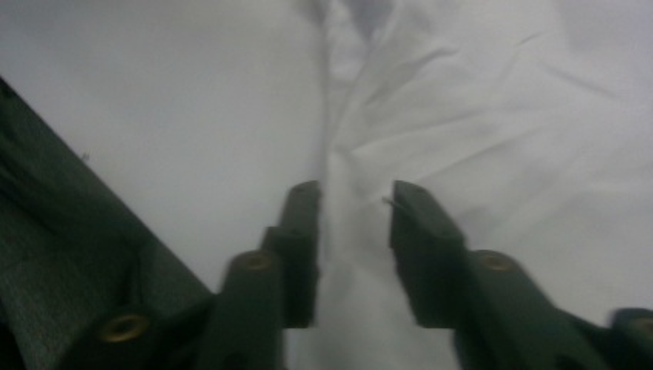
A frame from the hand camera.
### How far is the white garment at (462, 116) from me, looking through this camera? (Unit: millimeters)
136 millimeters

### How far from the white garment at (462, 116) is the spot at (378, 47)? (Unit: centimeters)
4.6 centimeters

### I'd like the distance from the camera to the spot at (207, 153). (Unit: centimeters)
13.9 centimeters

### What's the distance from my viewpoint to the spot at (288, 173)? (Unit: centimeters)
13.6 centimeters

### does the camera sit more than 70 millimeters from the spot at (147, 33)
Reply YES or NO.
YES

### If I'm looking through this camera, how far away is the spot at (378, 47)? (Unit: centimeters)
14.4 centimeters

